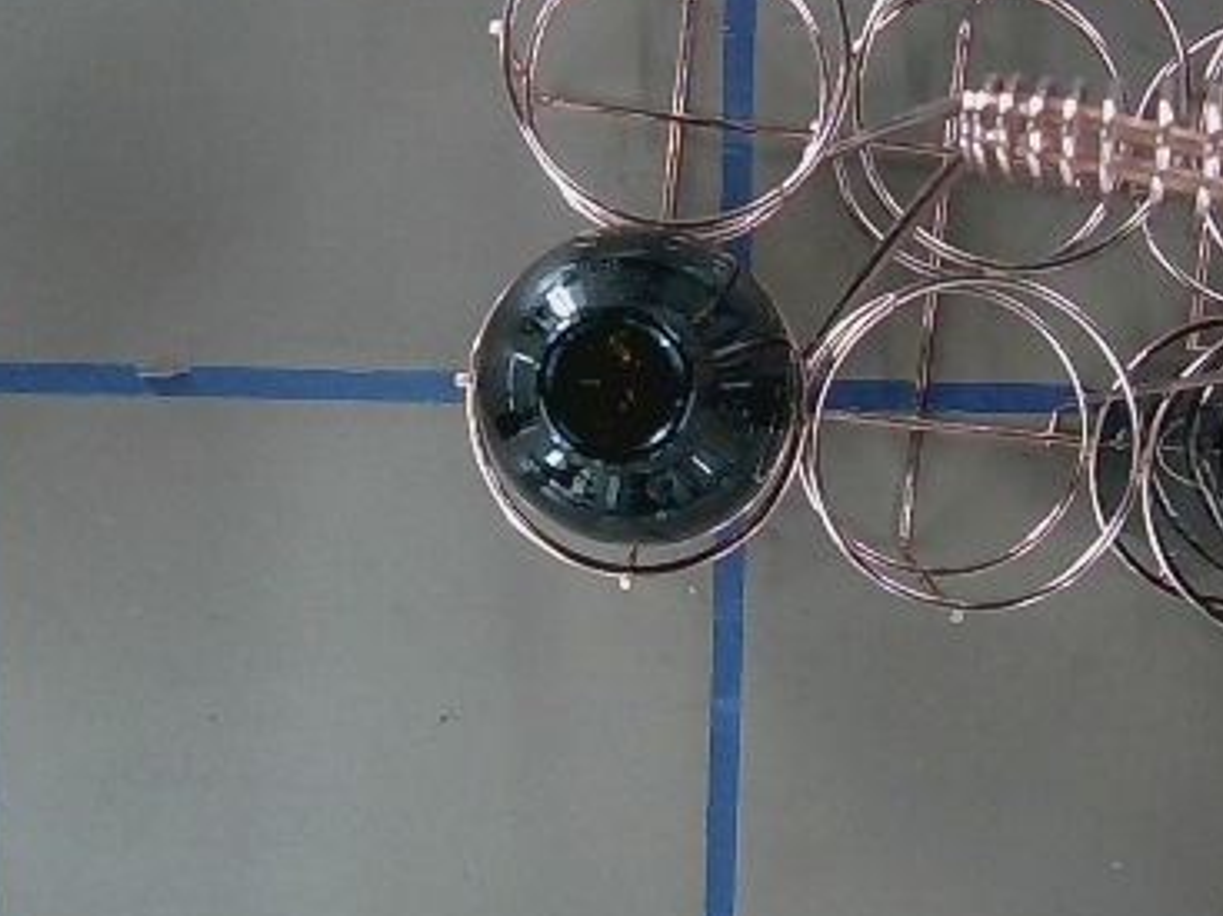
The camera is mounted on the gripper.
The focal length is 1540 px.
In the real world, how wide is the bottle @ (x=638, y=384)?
Approx. 7.4 cm.

